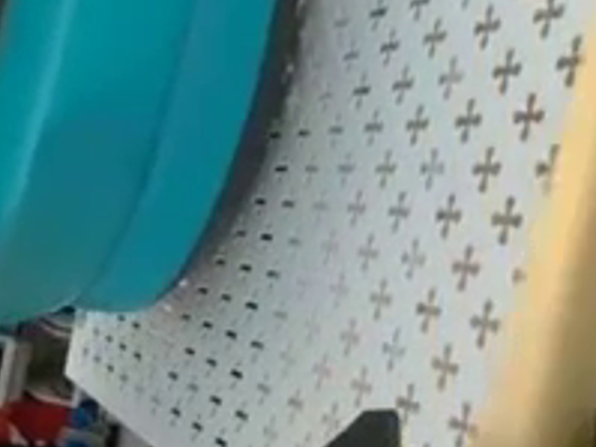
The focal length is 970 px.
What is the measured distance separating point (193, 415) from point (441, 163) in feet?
0.355

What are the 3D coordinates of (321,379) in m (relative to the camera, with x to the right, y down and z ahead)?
(0.005, 0.030, 0.184)

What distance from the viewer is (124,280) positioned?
22.9 cm

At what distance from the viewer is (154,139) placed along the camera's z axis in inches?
7.93

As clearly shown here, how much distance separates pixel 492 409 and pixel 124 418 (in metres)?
0.190

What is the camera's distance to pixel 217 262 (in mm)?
244

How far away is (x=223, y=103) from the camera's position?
0.678 feet

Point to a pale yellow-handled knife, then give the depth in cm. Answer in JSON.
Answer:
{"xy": [561, 307], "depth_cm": 11.1}

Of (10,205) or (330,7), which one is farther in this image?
(330,7)

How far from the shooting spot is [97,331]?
12.85 inches

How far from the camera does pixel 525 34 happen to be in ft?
0.484

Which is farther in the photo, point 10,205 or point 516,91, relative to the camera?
point 10,205

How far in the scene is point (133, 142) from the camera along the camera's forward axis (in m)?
0.198

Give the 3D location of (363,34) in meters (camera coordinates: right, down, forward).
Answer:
(0.014, -0.038, 0.196)

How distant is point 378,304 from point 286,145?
0.061 metres

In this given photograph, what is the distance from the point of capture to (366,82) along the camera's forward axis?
0.627ft

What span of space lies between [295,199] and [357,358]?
4.8cm
